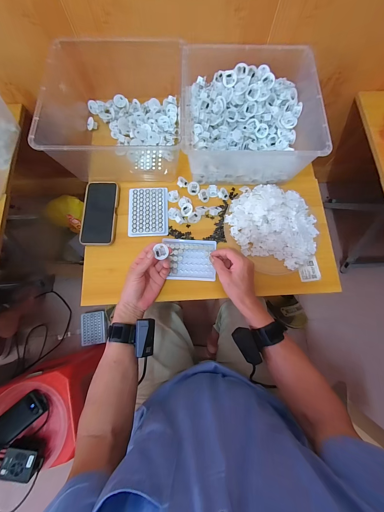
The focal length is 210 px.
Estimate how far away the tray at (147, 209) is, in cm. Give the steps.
Edge pixels: (147, 188), (147, 236)
Actual span ~ 12.3 cm
Span in the image = 236 - 188 = 48 px
Depth = focal length * actual span / span in the image = 210 * 12.3 / 48 = 53.8 cm
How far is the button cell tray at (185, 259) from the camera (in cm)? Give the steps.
Edge pixels: (162, 242), (216, 242)
Actual span ~ 12.7 cm
Span in the image = 216 - 162 = 54 px
Depth = focal length * actual span / span in the image = 210 * 12.7 / 54 = 49.4 cm
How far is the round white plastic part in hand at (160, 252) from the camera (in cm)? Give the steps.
Edge pixels: (160, 243), (160, 260)
Actual span ~ 3.6 cm
Span in the image = 260 - 243 = 17 px
Depth = focal length * actual span / span in the image = 210 * 3.6 / 17 = 44.5 cm
